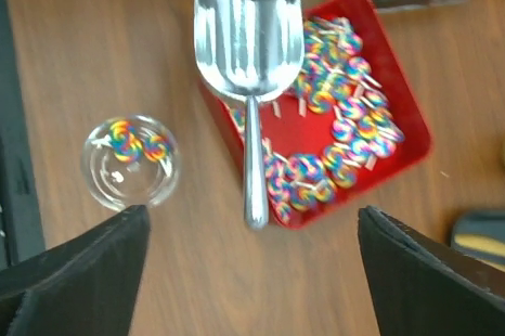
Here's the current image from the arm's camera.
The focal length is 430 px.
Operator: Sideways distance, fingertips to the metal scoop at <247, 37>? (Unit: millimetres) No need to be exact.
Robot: 3 mm to the left
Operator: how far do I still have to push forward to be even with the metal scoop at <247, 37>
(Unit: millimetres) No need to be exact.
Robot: 119 mm
